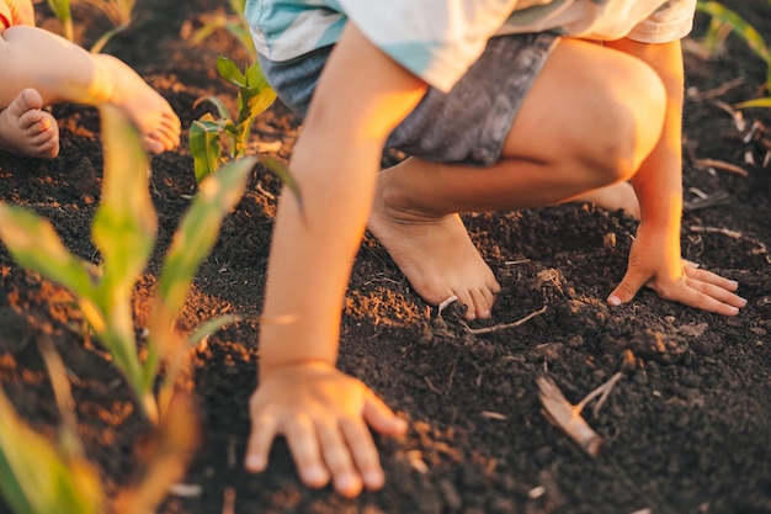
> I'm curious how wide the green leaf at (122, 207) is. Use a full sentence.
The true width of the green leaf at (122, 207) is 0.04 meters.
